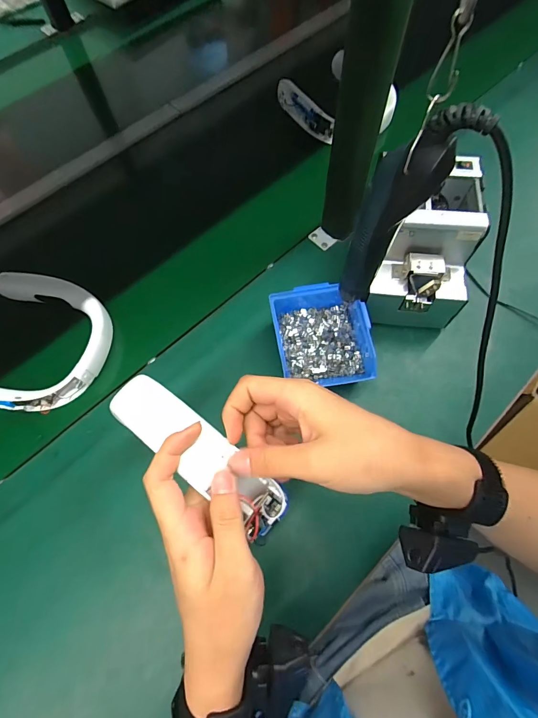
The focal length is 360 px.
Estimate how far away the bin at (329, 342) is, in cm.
49.5
